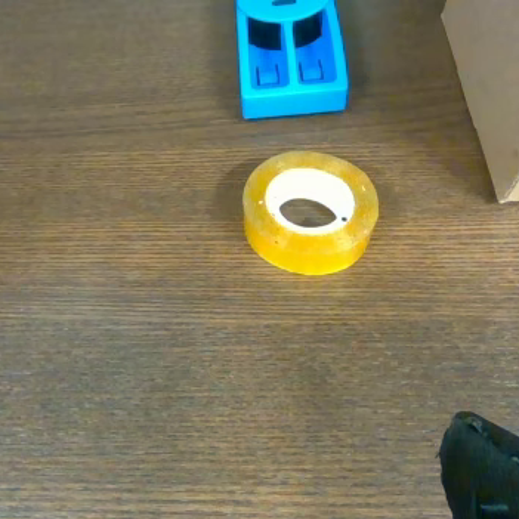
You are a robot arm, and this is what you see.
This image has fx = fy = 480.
[INFO] the yellow tape roll located at [311, 212] lateral offset (m; use signs: + is right): +0.046
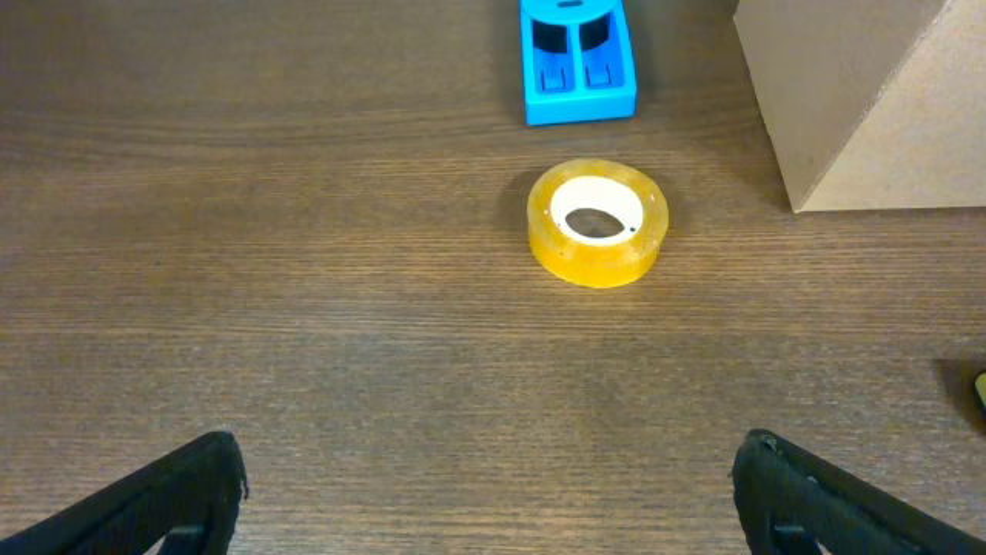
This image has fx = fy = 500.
[INFO] the yellow tape roll located at [598, 224] lateral offset (m; positive means right): +0.046
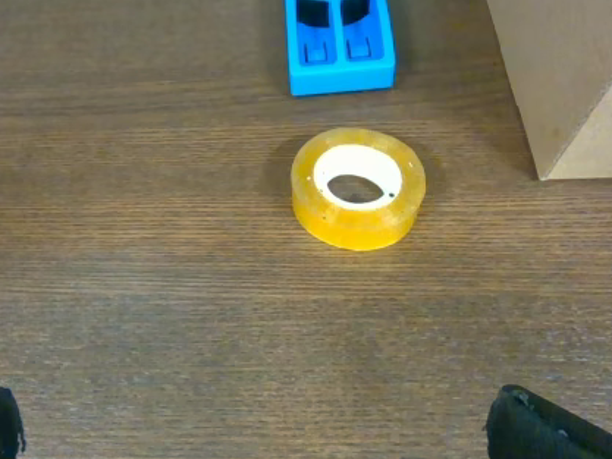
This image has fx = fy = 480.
[INFO] the yellow tape roll located at [358, 186] lateral offset (m; positive means right): +0.046
